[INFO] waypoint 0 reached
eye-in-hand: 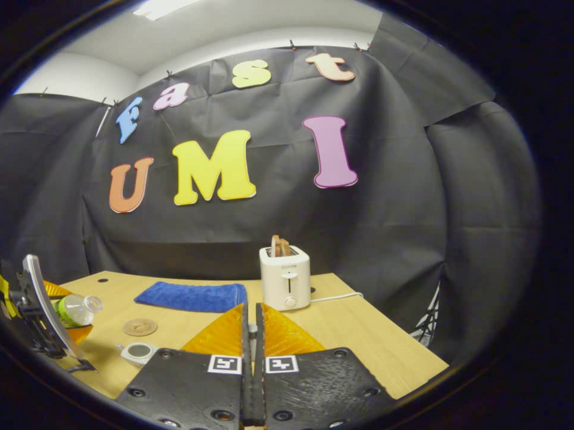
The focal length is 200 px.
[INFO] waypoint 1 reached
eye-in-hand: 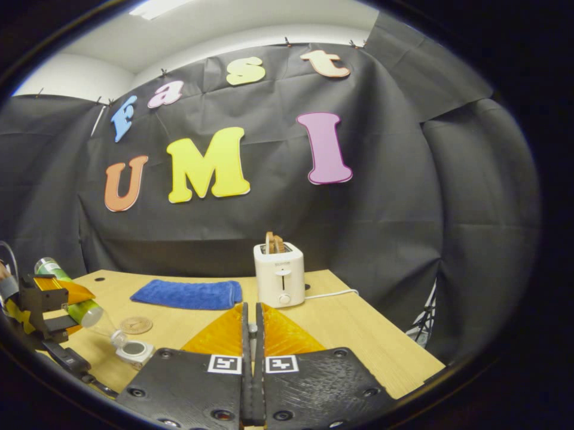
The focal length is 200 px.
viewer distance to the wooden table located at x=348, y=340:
10.9 inches
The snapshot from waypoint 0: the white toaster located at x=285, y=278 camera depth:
16.7 inches
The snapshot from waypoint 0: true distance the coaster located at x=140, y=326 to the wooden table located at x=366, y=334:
19.8 inches
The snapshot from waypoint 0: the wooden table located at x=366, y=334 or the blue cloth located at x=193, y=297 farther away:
The blue cloth
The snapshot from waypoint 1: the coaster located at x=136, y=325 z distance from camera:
10.8 inches
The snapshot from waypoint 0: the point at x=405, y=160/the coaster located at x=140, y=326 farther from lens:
The point at x=405, y=160
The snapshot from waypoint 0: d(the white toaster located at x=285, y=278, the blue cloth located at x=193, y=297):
11.7 inches
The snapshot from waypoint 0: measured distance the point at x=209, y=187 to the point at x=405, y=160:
28.8 inches
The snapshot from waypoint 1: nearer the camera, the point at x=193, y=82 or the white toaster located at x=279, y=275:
The white toaster located at x=279, y=275
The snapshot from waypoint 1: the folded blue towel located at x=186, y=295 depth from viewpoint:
18.5 inches
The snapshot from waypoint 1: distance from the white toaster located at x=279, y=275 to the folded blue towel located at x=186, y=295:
12.1 inches
